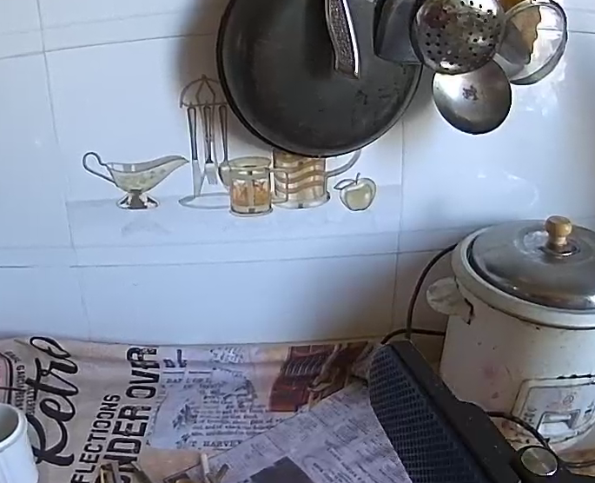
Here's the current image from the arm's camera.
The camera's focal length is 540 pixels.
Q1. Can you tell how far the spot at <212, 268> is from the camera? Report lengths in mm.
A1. 700 millimetres.

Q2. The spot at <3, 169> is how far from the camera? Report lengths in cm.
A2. 61.7 centimetres, roughly.

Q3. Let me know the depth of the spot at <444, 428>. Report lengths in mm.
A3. Depth: 92 millimetres.

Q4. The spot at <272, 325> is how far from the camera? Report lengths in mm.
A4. Somewhere near 740 millimetres.

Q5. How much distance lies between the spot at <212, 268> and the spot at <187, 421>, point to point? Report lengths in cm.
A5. Somewhere around 20.3 centimetres.

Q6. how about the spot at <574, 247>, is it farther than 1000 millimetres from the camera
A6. No

